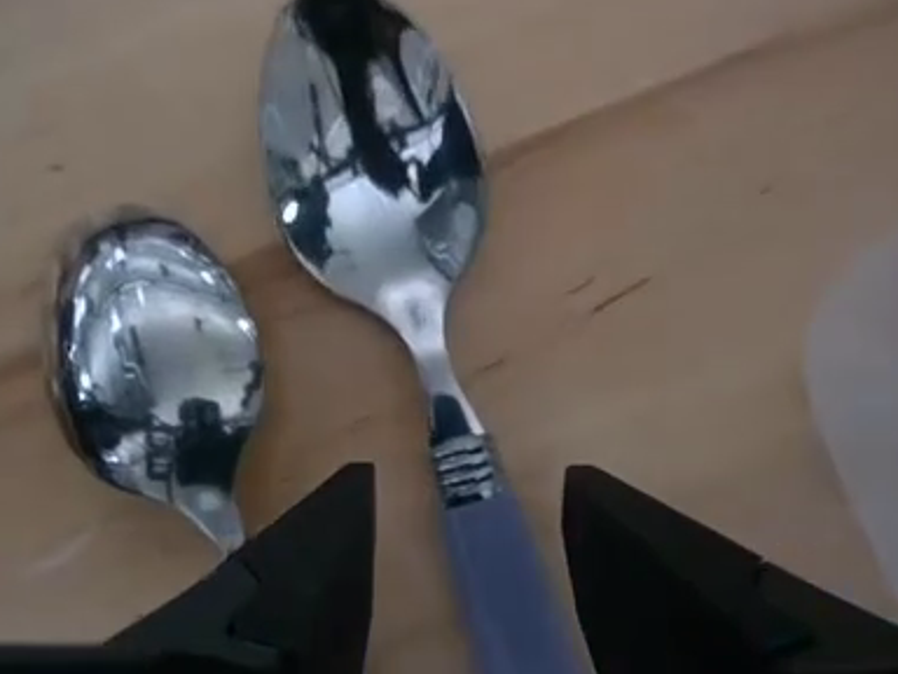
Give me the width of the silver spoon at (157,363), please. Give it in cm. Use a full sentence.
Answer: To fit around the silver spoon at (157,363), the fingers should spread 3.3 cm.
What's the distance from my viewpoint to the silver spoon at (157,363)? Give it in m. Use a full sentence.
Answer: The silver spoon at (157,363) sits 0.117 m from the camera.
